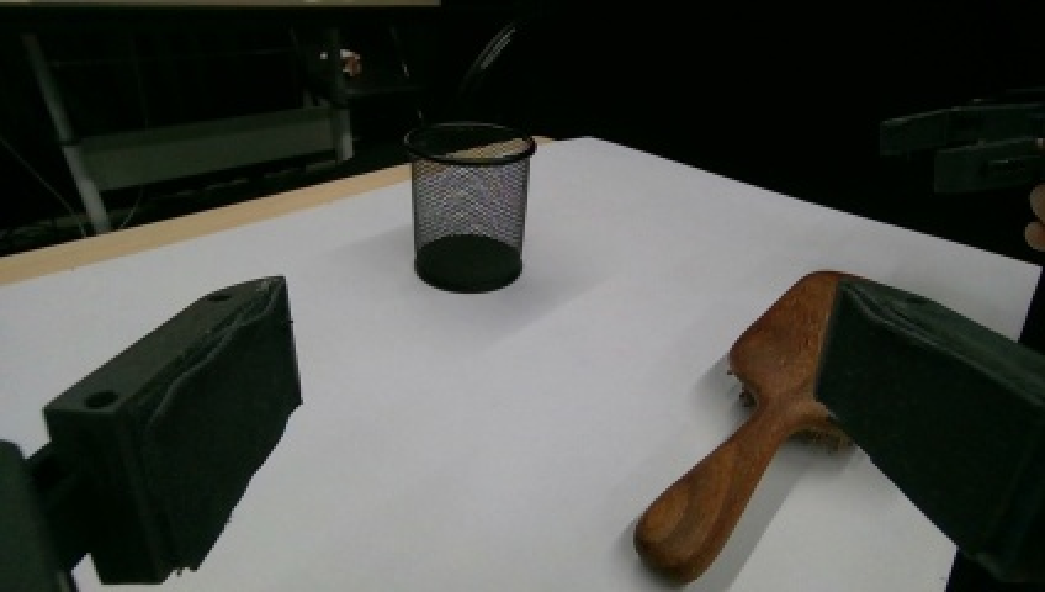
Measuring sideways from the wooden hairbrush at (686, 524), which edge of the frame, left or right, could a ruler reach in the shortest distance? Right.
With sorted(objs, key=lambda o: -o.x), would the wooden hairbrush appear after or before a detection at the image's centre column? Before.
